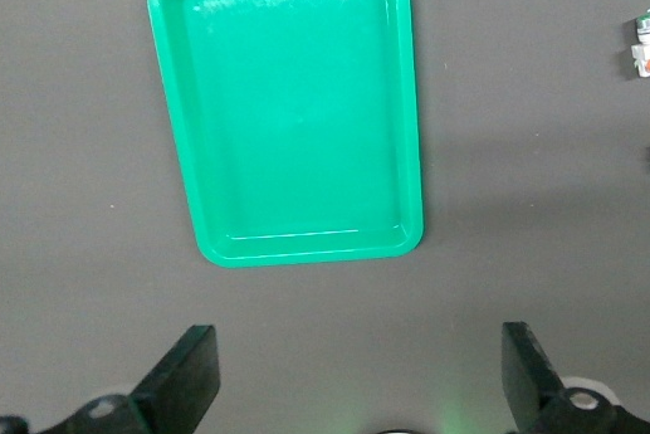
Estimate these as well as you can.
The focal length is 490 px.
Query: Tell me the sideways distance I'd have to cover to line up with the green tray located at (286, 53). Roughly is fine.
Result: Looks like 0.11 m to the left.
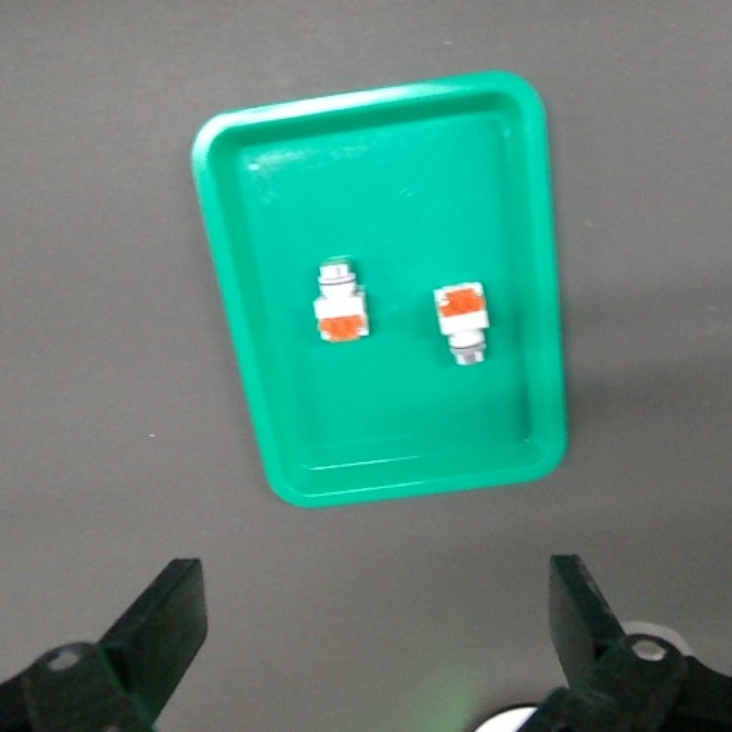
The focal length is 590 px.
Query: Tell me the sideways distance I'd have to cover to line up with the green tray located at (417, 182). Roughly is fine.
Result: Looks like 0.01 m to the right.
